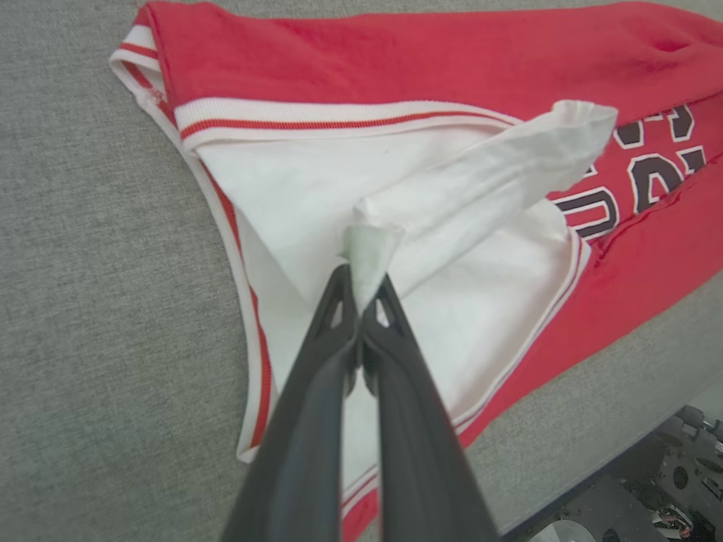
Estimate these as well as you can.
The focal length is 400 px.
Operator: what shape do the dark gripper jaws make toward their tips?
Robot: they taper to narrow tips, a bit like long triangles.
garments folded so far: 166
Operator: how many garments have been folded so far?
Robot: 166 garments have been folded so far.
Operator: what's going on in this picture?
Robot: a dark two-fingered gripper is pinching white fabric on a red and white garment with lettering, laid out on a grey surface.
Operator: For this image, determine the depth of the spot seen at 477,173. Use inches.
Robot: about 5.4 in
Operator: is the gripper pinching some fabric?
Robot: yes, it's pinching white fabric.
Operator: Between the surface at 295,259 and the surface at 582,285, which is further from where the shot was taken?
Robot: the surface at 582,285
